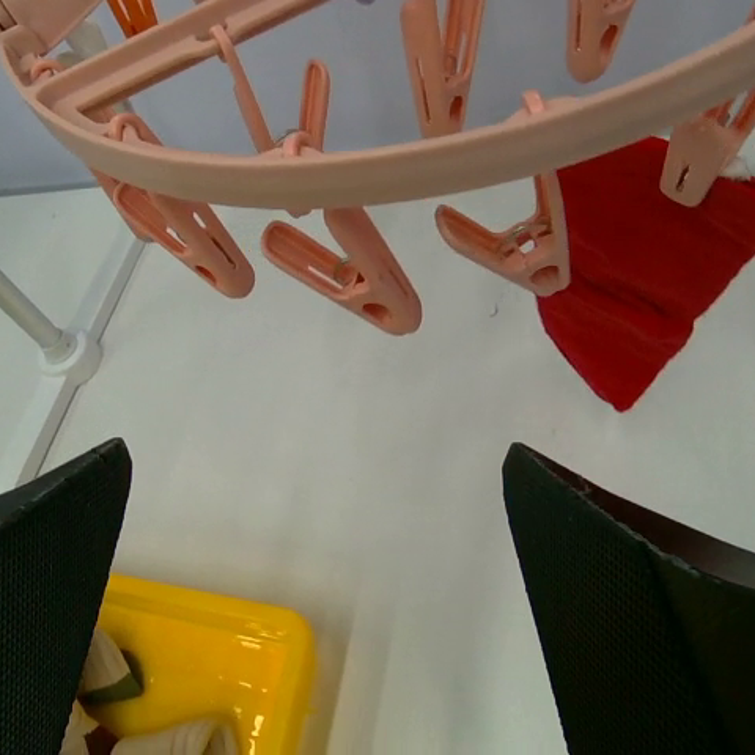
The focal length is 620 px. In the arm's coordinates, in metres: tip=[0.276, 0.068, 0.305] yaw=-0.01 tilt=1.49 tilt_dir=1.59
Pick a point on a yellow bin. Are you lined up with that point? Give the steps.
Yellow bin: at (217, 653)
Where the gripper would land if lowered straight down: (474, 666)
Gap right in the picture ≈ -0.174 m
Gap up in the picture ≈ 0.015 m
Picture right, in the arm's axes = (cos(yaw), sin(yaw)) = (cos(-0.01), sin(-0.01)) = (1.000, -0.010)
Picture up, in the arm's axes = (-sin(yaw), cos(yaw)) = (0.010, 1.000)
Move = gap right × picture right + gap up × picture up = -0.174 × (1.000, -0.010) + 0.015 × (0.010, 1.000) = (-0.174, 0.017) m
Goal = tip + move = (0.276, 0.068) + (-0.174, 0.017) = (0.102, 0.085) m
Distance to move = √((-0.174)² + 0.017²) = 0.175 m
Lined up (within 0.02 m)? 0.175 ≥ 0.02, so no
